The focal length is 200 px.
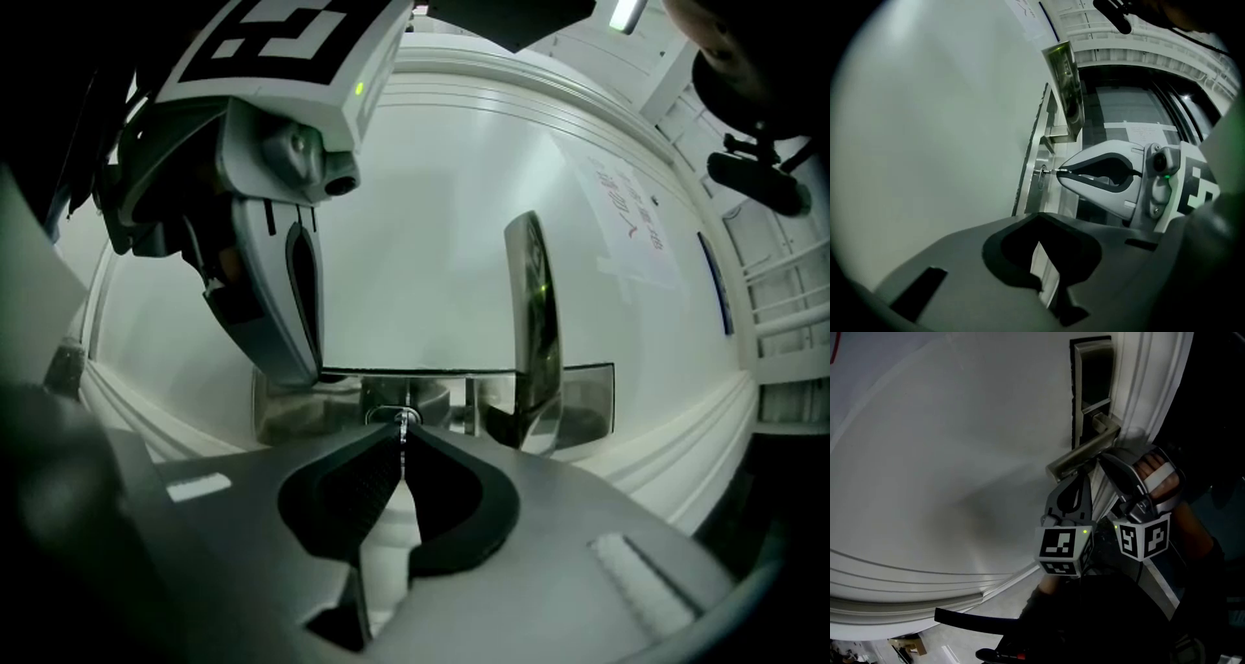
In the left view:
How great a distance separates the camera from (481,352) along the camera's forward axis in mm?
150

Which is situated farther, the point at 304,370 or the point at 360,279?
the point at 360,279

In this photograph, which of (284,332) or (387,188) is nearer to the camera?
(284,332)

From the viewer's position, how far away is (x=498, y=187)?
7.03 inches

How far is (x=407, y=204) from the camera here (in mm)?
173

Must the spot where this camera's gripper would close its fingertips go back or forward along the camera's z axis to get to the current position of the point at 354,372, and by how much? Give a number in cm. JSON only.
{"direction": "forward", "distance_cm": 3.8}

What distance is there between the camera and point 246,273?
5.5 cm

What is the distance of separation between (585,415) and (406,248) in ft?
0.719

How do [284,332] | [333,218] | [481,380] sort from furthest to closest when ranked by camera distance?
[333,218]
[481,380]
[284,332]

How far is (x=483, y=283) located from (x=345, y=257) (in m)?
0.123

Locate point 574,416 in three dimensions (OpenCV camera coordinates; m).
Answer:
(0.139, 0.076, 0.131)

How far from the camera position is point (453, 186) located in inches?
7.01

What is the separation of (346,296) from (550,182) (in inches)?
10.99

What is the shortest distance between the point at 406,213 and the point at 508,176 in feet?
0.449

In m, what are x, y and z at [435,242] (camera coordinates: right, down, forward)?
(0.019, -0.077, 0.166)

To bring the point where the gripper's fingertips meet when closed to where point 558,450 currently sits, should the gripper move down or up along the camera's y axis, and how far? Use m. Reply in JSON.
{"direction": "down", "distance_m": 0.050}

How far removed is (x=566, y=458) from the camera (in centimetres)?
11.9

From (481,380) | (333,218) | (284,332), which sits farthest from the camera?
(333,218)

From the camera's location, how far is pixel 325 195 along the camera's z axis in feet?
0.300

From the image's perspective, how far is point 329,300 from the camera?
0.517ft

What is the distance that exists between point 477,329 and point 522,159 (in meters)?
0.241

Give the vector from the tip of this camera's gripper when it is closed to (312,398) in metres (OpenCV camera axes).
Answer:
(-0.069, 0.000, 0.027)

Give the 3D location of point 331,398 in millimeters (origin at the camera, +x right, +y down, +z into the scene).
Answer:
(-61, 52, 134)

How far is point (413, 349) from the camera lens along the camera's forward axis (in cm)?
15.1

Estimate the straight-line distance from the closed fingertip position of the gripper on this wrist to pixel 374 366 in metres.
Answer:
0.053

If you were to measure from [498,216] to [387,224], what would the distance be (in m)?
0.110

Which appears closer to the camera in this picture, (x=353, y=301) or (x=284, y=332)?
(x=284, y=332)
